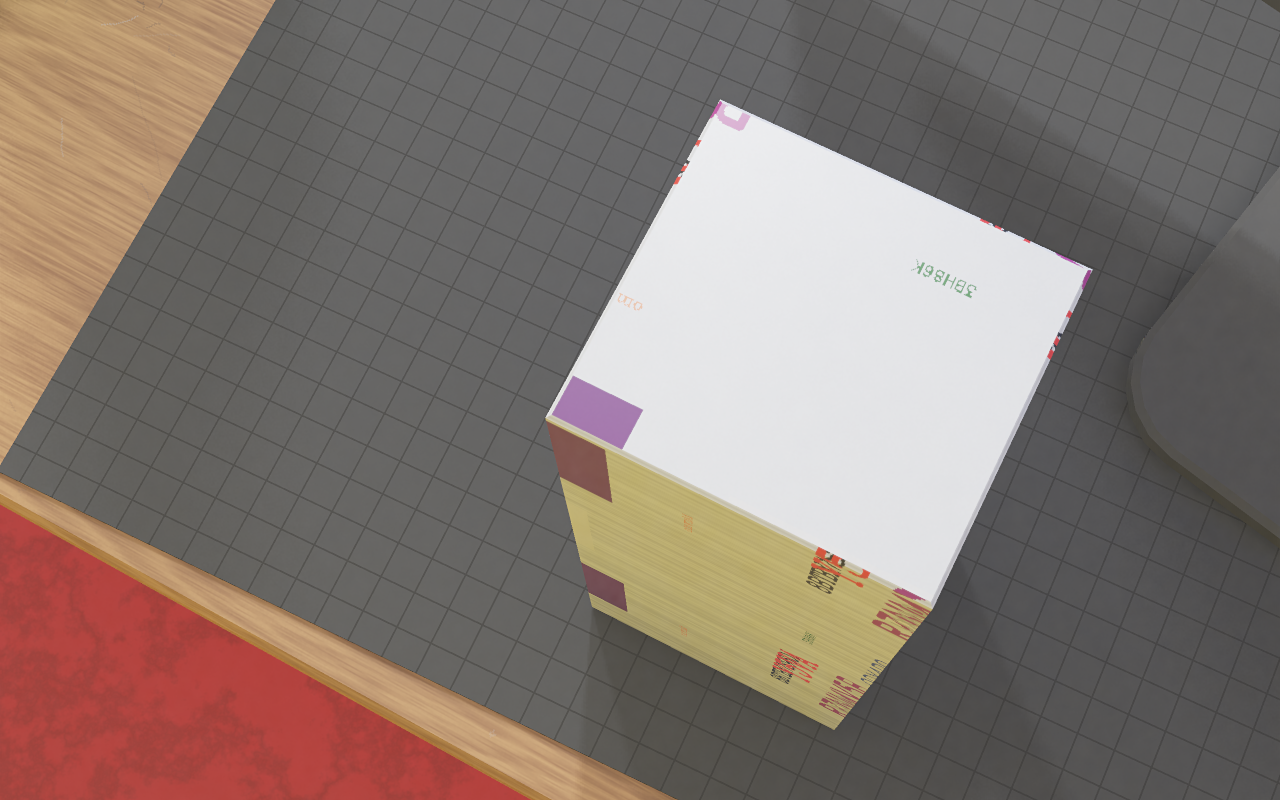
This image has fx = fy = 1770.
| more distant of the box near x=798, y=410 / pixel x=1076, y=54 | Pixel x=1076, y=54. |
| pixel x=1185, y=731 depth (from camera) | 47 cm. |
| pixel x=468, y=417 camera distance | 50 cm. |
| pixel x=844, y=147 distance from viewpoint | 52 cm. |
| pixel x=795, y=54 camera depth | 53 cm. |
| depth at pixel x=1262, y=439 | 49 cm. |
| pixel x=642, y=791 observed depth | 47 cm. |
